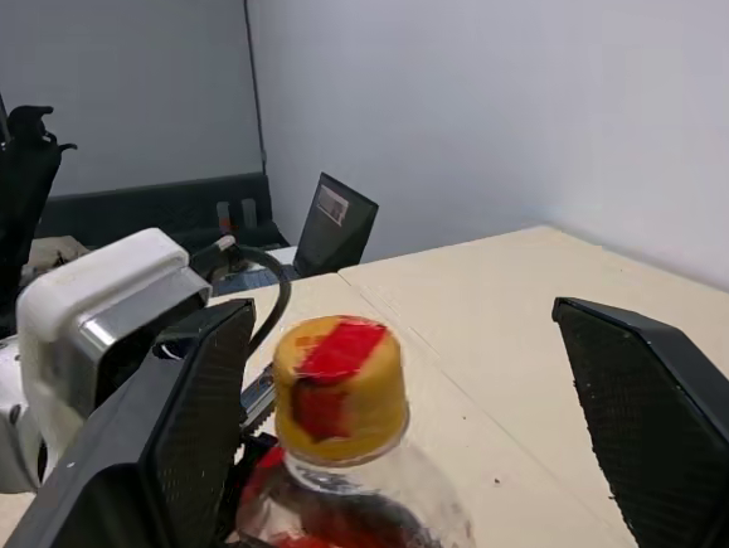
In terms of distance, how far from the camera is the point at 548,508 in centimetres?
32.4

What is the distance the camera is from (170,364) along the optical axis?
7.1 centimetres

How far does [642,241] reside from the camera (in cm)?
69.9

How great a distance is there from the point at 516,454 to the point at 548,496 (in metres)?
0.04

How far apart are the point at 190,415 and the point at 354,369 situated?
34 mm

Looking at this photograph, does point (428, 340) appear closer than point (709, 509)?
No

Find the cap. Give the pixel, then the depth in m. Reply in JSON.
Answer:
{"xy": [336, 384], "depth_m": 0.093}

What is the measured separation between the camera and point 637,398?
7.5 centimetres

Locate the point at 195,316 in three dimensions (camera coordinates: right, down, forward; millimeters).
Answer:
(-30, 8, 88)

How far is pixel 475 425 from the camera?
402 millimetres

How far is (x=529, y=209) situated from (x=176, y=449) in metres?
0.88

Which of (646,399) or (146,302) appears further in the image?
(146,302)

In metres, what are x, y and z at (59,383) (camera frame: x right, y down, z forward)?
(-0.080, 0.029, 0.129)

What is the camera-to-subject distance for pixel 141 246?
138 mm

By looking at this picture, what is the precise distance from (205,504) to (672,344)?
0.238 feet

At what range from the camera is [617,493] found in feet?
0.27

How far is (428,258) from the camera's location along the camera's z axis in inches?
29.22

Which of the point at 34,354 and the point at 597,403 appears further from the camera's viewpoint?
the point at 34,354
